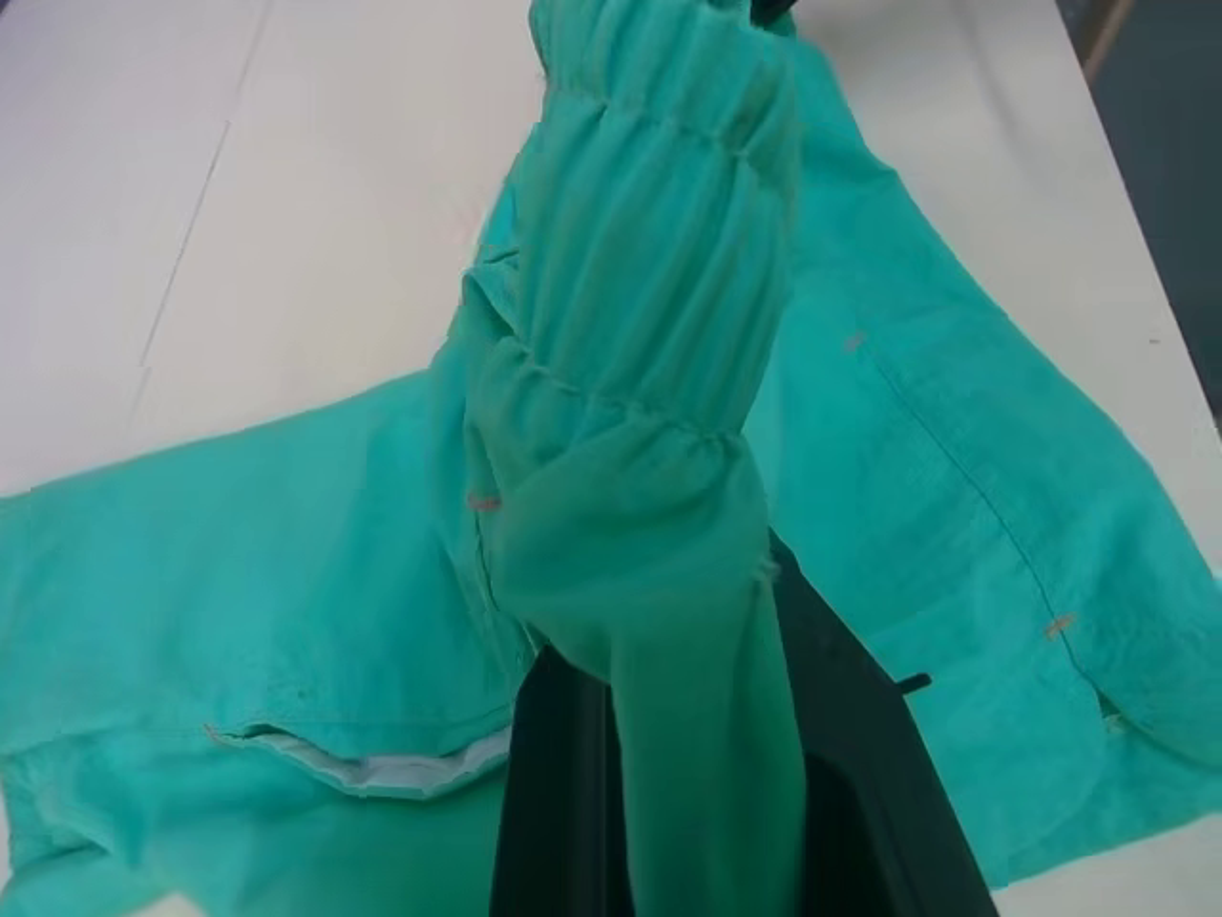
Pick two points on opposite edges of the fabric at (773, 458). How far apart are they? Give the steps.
Actual size ≈ 30.9 cm
Opposite edges: (138, 458), (1140, 458)
Size in pixels = 1140 - 138 = 1002 px
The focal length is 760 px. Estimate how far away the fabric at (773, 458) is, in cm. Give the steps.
Distance = focal length × actual size / size in pixels = 760 × 30.9 / 1002 = 23.4 cm
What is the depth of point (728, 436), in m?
0.066
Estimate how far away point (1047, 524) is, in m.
0.185
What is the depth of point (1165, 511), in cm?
18.1
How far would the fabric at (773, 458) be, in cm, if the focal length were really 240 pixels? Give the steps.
Distance = focal length × actual size / size in pixels = 240 × 30.9 / 1002 = 7.4 cm
